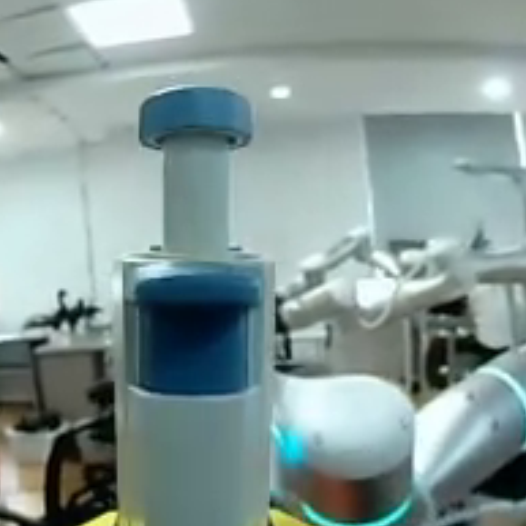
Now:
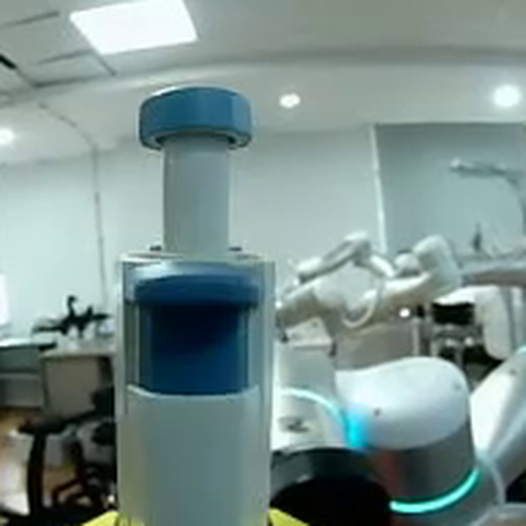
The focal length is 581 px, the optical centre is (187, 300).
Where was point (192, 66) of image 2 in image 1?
[185, 59]
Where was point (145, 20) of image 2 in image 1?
[141, 13]
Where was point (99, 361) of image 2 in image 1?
[93, 356]
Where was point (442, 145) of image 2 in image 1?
[431, 136]
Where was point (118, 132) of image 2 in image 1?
[107, 124]
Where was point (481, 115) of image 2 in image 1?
[470, 107]
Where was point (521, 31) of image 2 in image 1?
[515, 26]
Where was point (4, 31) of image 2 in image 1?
out of view
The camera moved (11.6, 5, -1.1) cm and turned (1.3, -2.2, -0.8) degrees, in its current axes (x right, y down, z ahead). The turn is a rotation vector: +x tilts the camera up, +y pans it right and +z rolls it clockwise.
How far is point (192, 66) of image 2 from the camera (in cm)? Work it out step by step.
Same point in image 1: (185, 59)
Lens distortion: too large to triangulate
Depth ≈ 360.6 cm
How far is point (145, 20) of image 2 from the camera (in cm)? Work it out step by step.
Same point in image 1: (141, 13)
Lens distortion: too large to triangulate
Depth ≈ 283.1 cm
